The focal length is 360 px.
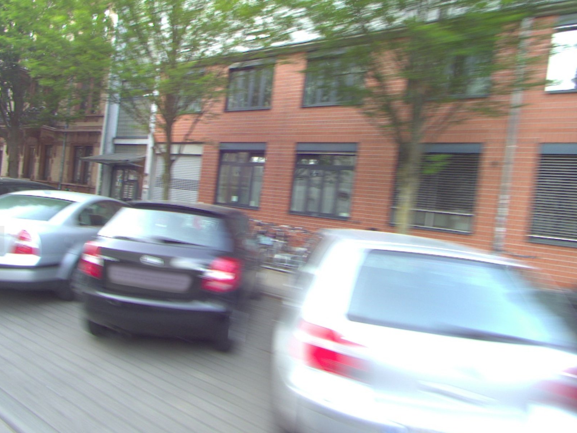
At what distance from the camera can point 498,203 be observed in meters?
9.95

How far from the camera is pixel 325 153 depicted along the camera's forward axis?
12.6m

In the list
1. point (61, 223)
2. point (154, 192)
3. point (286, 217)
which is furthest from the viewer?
point (154, 192)

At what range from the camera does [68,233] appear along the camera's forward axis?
4.58 m

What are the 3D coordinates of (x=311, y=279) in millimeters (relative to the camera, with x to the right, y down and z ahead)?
(250, 669, 3905)

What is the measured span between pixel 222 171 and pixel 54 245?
36.2ft

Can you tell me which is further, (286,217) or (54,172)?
(54,172)

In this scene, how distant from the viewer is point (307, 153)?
12859 mm

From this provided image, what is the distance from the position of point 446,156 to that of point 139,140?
14.9 meters

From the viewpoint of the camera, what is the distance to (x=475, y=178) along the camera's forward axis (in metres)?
10.4

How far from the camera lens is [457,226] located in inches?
414

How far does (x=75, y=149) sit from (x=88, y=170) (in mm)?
2477

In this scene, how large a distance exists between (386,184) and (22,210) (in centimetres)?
957

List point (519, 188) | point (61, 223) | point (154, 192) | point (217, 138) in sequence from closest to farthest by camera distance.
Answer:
point (61, 223), point (519, 188), point (217, 138), point (154, 192)

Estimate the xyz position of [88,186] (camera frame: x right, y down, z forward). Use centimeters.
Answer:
(-1082, -157, 1885)

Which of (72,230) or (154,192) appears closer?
(72,230)

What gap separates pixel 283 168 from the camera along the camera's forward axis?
43.5ft

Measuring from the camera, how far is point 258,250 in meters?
5.23

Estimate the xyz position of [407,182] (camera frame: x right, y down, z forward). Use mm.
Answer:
(2511, -693, 7662)

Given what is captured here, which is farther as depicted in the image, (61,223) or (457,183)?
(457,183)

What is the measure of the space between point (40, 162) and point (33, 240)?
2154 cm

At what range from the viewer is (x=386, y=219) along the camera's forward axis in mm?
11365

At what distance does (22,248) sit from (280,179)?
9.84m
